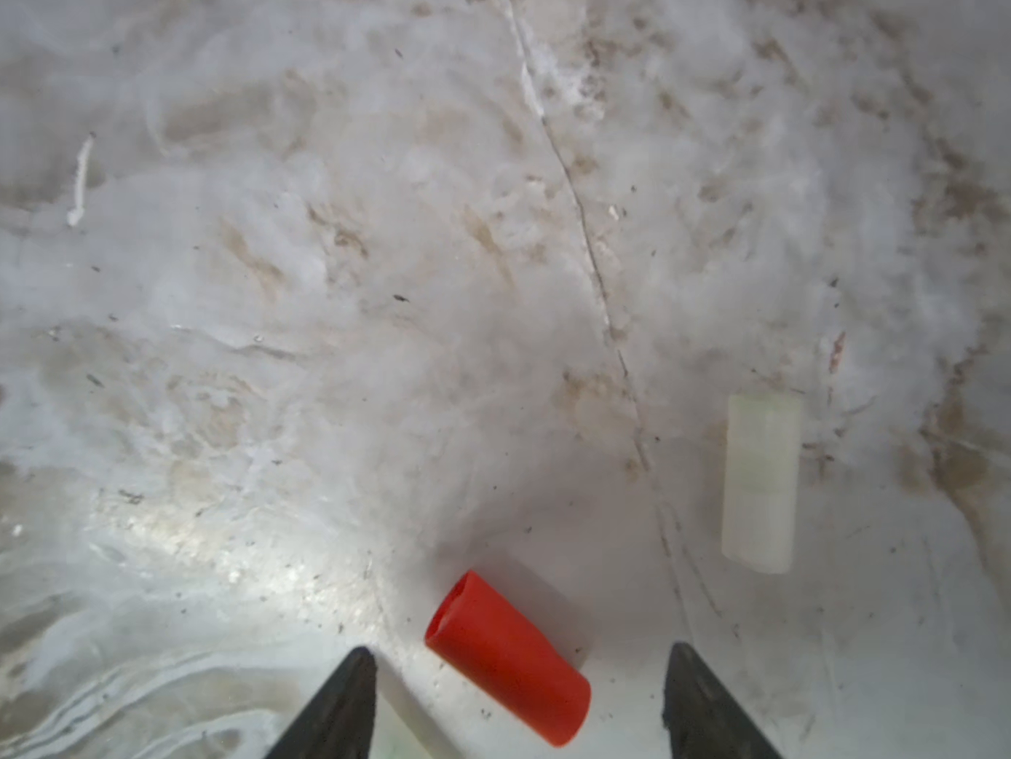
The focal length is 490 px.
Please tell me how long the translucent white cap seen at 760,481 is.
close to 1.6 in
For a two-finger grasp, how wide is the translucent white cap seen at 760,481?
Something like 0.7 in.
Work out how far the translucent white cap seen at 760,481 is from the camera's viewpoint.
It's 4.6 in away.
What is the Euclidean distance between the red-orange pen cap seen at 507,659 and the translucent white cap seen at 760,481?
Around 2.8 in.
